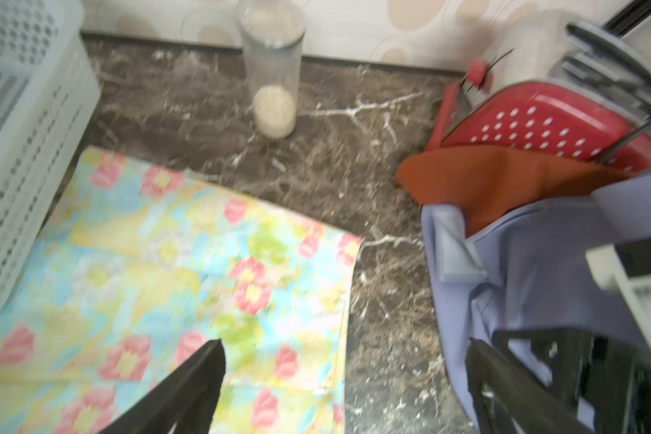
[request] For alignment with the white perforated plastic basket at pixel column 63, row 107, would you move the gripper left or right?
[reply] left
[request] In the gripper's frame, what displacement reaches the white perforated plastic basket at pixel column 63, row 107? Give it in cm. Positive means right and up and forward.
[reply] -32.6, 6.6, 24.3
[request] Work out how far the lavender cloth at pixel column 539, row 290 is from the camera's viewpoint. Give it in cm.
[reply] 33.4
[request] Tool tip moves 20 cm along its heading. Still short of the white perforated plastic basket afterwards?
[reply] Yes
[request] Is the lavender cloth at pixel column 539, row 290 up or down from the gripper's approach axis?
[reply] down
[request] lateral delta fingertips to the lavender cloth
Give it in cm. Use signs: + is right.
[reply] 26.8
